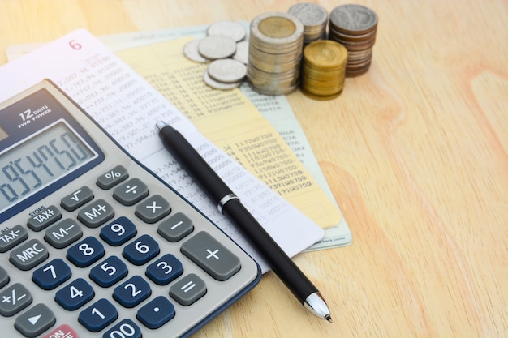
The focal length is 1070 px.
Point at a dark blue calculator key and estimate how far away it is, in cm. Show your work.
Position in the image: (98, 315)
Edge pixels: (81, 323), (115, 307)
Size in pixels = sqrt((115 - 81)^2 + (323 - 307)^2) = 38 px
Physical size: about 1.7 cm
Distance from the camera = focal length * physical size / size in pixels = 1070 * 1.7 / 38 = 47.9 cm
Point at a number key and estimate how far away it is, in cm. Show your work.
Position in the image: (75, 294)
Edge pixels: (57, 302), (91, 287)
Size in pixels = sqrt((91 - 57)^2 + (302 - 287)^2) = 37 px
Physical size: about 1.7 cm
Distance from the camera = focal length * physical size / size in pixels = 1070 * 1.7 / 37 = 49.2 cm
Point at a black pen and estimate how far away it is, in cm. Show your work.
Position in the image: (243, 220)
Edge pixels: (158, 123), (332, 321)
Size in pixels = sqrt((332 - 158)^2 + (321 - 123)^2) = 264 px
Physical size: about 12.9 cm
Distance from the camera = focal length * physical size / size in pixels = 1070 * 12.9 / 264 = 52.3 cm
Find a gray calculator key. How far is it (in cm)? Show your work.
Position in the image: (211, 256)
Edge pixels: (187, 241), (235, 272)
Size in pixels = sqrt((235 - 187)^2 + (272 - 241)^2) = 57 px
Physical size: about 2.7 cm
Distance from the camera = focal length * physical size / size in pixels = 1070 * 2.7 / 57 = 50.7 cm
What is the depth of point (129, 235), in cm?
50.2
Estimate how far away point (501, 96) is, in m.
0.62
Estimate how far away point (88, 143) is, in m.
0.54
